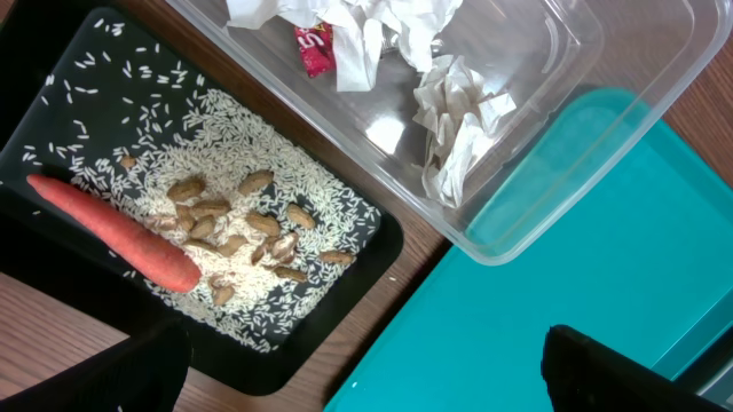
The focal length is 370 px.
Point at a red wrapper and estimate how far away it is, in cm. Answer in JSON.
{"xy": [314, 38], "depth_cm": 22.4}
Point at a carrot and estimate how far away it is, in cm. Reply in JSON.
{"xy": [156, 258], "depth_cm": 26.9}
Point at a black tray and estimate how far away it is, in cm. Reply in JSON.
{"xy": [54, 258], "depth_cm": 27.1}
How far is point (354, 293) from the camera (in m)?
0.30
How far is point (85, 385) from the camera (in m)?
0.06
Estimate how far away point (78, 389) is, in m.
0.06
